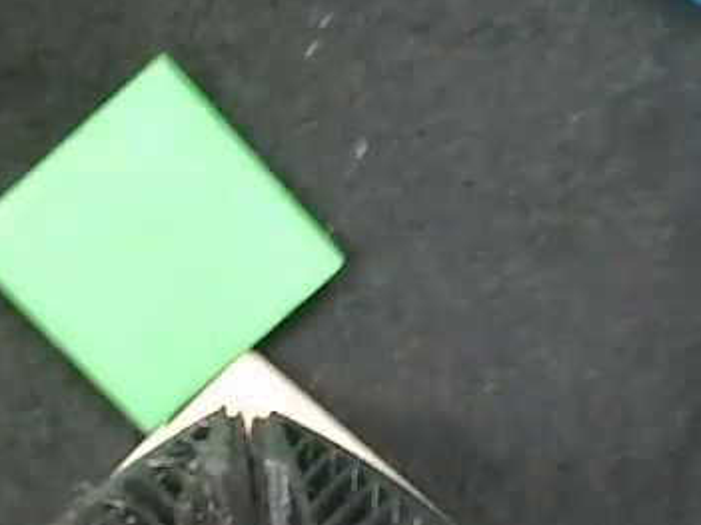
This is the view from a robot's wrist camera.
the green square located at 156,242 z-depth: 124 millimeters
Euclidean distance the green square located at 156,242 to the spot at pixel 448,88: 47 millimeters
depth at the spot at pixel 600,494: 142 millimeters
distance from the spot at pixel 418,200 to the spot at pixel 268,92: 26 millimeters
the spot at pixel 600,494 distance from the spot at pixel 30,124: 101 millimeters
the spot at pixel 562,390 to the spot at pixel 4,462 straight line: 83 millimeters
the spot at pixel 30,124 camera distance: 122 millimeters
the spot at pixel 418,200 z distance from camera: 132 millimeters
